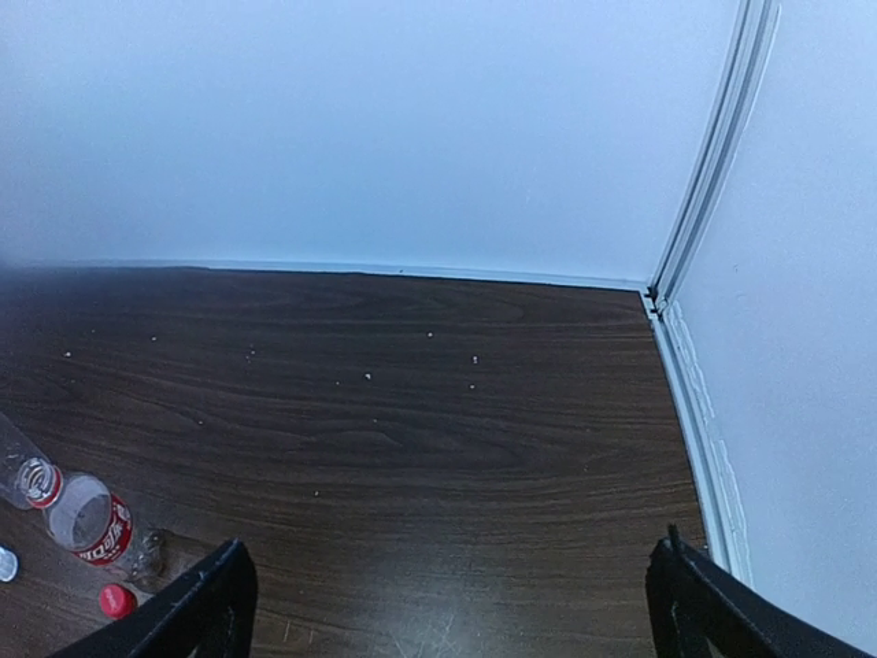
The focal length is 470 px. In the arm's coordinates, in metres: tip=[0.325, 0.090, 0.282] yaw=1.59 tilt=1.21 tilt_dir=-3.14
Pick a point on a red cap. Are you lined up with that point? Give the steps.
Red cap: pixel (117, 599)
Spot straight below the gripper: below the picture
Gap right in the picture ≈ -0.277 m
Gap up in the picture ≈ 0.010 m
Picture right, in the arm's axes = (cos(yaw), sin(yaw)) = (cos(1.59), sin(1.59)) = (-0.019, 1.000)
Picture up, in the arm's axes = (-sin(yaw), cos(yaw)) = (-1.000, -0.019)
Move = gap right × picture right + gap up × picture up = -0.277 × (-0.019, 1.000) + 0.010 × (-1.000, -0.019) = (-0.005, -0.277) m
New position = tip + move = (0.325, 0.090) + (-0.005, -0.277) = (0.320, -0.187) m
Distance to move = √((-0.005)² + (-0.277)²) = 0.277 m
Lined up (within 0.02 m)? 0.277 ≥ 0.02, so no
